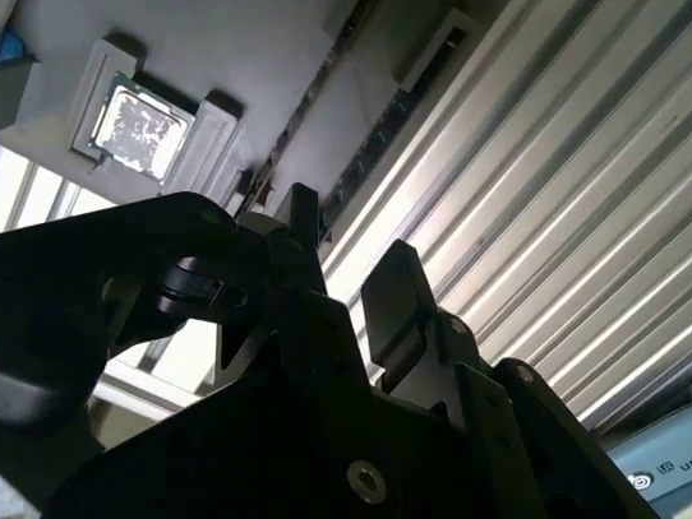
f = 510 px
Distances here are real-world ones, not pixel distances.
point x=250, y=133 ↔ point x=211, y=367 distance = 15 centimetres.
excess range of point x=250, y=133 relative to point x=27, y=374 = 17 centimetres.
point x=338, y=395 ↔ point x=161, y=163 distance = 18 centimetres.
